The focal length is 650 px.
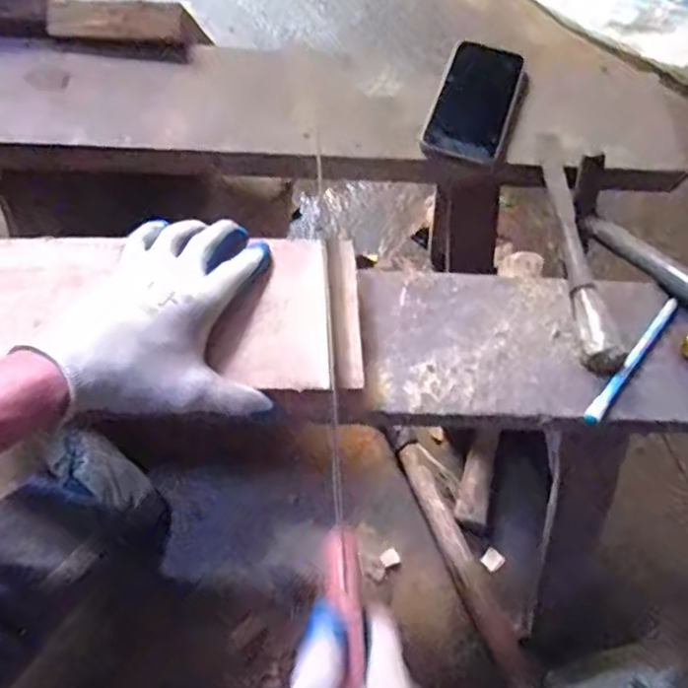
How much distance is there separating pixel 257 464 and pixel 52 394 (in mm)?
570

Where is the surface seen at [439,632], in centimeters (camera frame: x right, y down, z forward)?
(12.6, 38.3, 86.1)

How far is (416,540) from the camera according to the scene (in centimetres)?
89.4

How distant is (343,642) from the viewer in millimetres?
340

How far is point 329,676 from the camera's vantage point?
33.1 centimetres

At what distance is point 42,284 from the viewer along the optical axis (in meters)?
0.48

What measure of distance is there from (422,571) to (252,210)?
1.704 ft

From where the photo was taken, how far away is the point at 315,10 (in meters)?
1.53

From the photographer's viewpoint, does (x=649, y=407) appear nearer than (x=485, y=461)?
Yes

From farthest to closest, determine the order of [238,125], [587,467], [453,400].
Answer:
[587,467] > [238,125] > [453,400]

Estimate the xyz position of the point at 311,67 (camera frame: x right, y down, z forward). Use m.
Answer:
(-0.033, -0.287, 0.673)

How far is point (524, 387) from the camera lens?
498mm

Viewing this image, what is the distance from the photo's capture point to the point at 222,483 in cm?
91.0

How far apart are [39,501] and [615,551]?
0.70 metres

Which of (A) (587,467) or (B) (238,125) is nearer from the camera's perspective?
(B) (238,125)

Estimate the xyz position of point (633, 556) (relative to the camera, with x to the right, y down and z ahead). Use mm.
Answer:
(365, 268, 818)

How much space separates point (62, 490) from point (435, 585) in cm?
49.1

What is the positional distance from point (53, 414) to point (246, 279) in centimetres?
16.4

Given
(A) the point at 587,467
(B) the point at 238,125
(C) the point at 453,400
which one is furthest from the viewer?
(A) the point at 587,467

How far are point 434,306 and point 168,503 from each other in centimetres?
54.0

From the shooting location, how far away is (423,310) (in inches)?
20.92

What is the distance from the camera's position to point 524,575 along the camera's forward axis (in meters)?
0.86

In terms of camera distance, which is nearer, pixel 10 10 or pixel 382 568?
pixel 10 10
